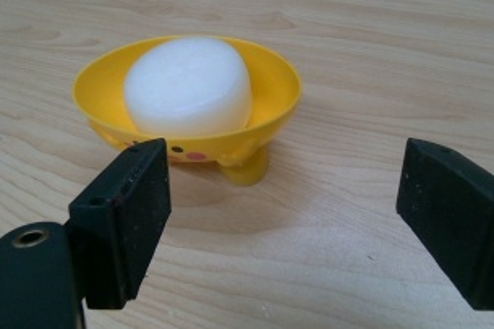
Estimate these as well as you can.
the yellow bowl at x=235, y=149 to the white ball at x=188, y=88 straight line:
37 millimeters
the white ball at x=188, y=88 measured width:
63 millimeters
